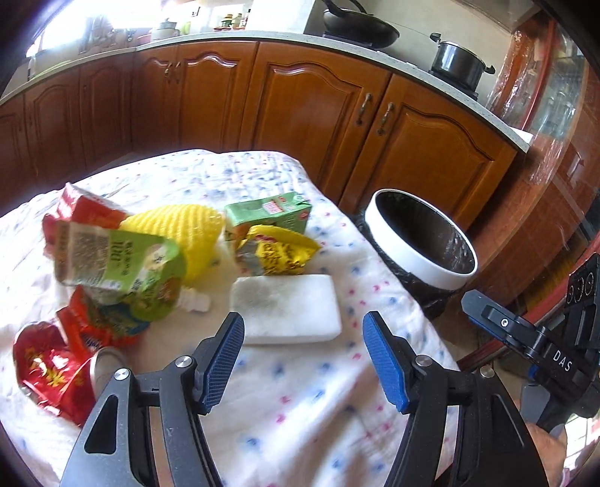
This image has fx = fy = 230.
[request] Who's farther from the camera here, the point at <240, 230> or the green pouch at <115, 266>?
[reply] the point at <240, 230>
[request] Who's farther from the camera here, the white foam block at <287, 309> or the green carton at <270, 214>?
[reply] the green carton
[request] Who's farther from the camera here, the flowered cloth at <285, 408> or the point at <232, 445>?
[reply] the flowered cloth at <285, 408>
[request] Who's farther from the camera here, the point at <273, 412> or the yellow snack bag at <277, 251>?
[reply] the yellow snack bag at <277, 251>
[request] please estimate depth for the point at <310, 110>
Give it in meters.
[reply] 0.611m
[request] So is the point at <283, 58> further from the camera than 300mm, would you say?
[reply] yes
